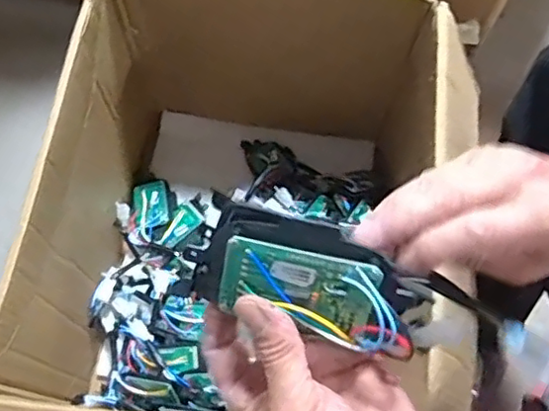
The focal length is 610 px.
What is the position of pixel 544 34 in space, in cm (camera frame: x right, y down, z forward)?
(50.8, -32.3, 114.2)

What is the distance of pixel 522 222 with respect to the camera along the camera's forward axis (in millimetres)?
306

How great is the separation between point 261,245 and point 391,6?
51.7cm

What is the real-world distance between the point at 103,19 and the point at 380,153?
1.611 feet

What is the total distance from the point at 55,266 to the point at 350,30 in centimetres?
46.0

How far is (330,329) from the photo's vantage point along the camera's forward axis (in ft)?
1.00

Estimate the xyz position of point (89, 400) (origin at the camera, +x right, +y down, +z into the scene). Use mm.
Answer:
(-242, 256, 791)

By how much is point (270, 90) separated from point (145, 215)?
270 mm

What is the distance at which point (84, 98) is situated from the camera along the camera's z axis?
0.70 meters

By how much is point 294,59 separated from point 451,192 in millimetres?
563

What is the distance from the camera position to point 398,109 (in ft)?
2.99

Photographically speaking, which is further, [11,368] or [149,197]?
[149,197]

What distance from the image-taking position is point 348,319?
0.31 metres

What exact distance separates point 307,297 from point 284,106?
0.68 m

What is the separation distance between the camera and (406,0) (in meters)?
0.71

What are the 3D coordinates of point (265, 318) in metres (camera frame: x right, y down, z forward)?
(-0.004, 0.056, 0.297)

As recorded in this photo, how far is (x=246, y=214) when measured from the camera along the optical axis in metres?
0.30

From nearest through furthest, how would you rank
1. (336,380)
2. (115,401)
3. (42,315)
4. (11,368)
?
(336,380) < (11,368) < (42,315) < (115,401)

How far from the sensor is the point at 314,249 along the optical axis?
29.4cm

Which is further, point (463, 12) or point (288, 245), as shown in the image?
point (463, 12)

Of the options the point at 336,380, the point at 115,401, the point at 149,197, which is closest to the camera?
the point at 336,380

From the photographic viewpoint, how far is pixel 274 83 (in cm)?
90.8

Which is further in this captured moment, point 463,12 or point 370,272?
point 463,12
